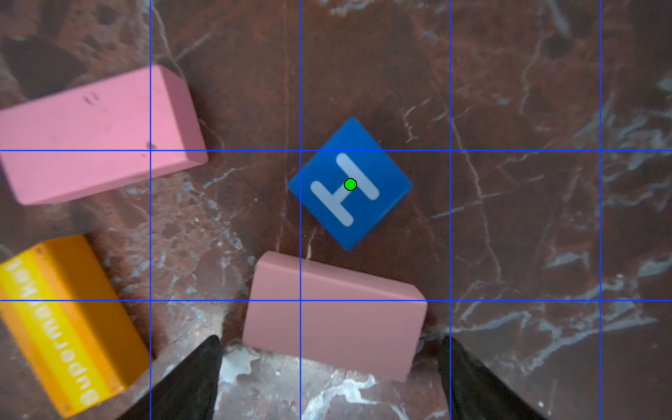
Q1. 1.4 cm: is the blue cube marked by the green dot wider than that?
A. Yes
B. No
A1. A.

